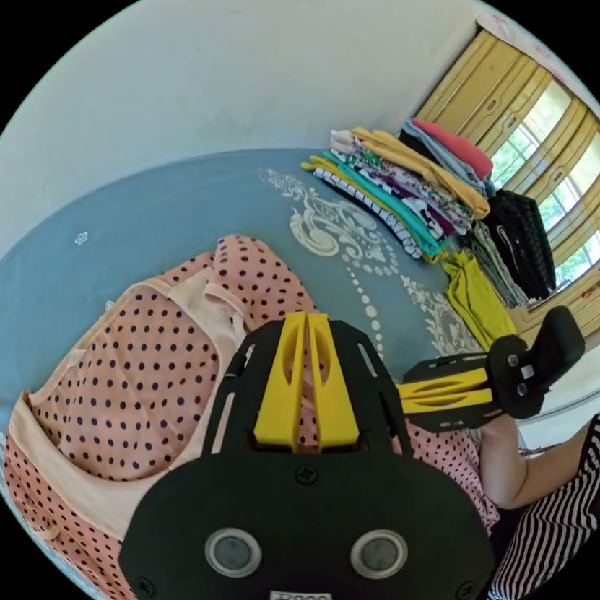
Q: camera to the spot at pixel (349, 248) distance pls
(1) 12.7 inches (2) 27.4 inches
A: (1) 12.7 inches
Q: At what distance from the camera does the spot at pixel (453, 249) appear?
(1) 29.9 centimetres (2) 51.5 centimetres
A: (2) 51.5 centimetres
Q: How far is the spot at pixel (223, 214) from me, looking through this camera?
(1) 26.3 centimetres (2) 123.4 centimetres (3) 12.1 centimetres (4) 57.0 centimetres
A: (1) 26.3 centimetres
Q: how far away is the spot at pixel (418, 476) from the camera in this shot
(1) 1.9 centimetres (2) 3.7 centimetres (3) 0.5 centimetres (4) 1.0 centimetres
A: (2) 3.7 centimetres
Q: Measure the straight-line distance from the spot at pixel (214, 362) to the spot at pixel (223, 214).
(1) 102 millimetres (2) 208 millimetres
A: (2) 208 millimetres
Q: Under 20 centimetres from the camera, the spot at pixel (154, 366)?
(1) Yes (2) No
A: (1) Yes
